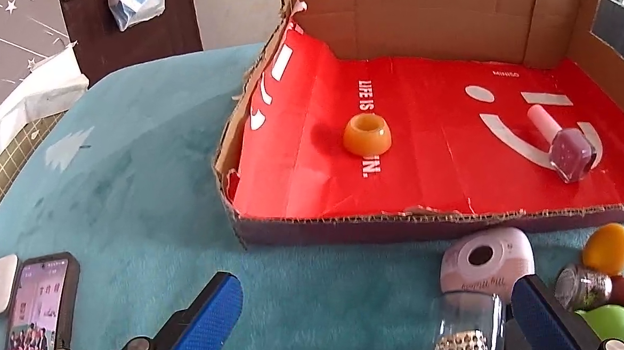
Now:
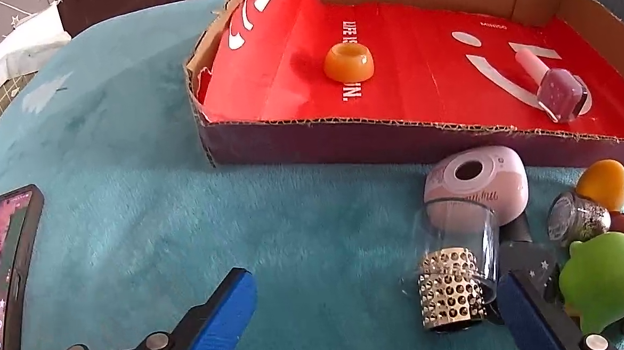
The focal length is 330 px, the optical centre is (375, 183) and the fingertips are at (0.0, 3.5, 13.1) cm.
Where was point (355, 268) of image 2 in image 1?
[380, 344]
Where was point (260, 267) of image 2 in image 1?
[295, 345]
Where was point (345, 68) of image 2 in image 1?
[363, 143]
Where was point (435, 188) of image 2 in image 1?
[449, 272]
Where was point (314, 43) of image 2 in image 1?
[332, 110]
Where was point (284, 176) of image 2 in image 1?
[312, 259]
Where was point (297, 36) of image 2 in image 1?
[315, 103]
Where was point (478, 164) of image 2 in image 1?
[489, 249]
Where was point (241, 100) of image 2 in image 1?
[267, 188]
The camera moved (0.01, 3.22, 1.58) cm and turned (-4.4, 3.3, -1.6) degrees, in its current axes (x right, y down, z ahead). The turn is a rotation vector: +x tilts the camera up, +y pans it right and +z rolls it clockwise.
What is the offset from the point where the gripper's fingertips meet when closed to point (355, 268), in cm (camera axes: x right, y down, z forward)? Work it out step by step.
In image 1: (380, 344)
Lens distortion: too large to triangulate
Depth ~ 14.3 cm
Right of the camera = (x - centre x) * depth / focal length = (355 - 375) * 14.3 / 330 = -0.9 cm
Down from the camera = (y - centre y) * depth / focal length = (268 - 183) * 14.3 / 330 = 3.7 cm
Offset = (right, down, depth) - fingertips = (-0.9, 3.7, 14.3) - (0.0, 3.5, 13.1) = (-0.9, 0.2, 1.2) cm
Between the fingers? maybe
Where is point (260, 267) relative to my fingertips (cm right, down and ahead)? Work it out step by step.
In image 1: (295, 345)
Lens distortion: too large to triangulate
Depth ~ 13.8 cm
Right of the camera ~ -5.1 cm
Down from the camera ~ 3.8 cm
Offset = (right, down, depth) - fingertips = (-5.1, 3.8, 13.8) - (0.0, 3.5, 13.1) = (-5.1, 0.3, 0.7) cm
Between the fingers? no
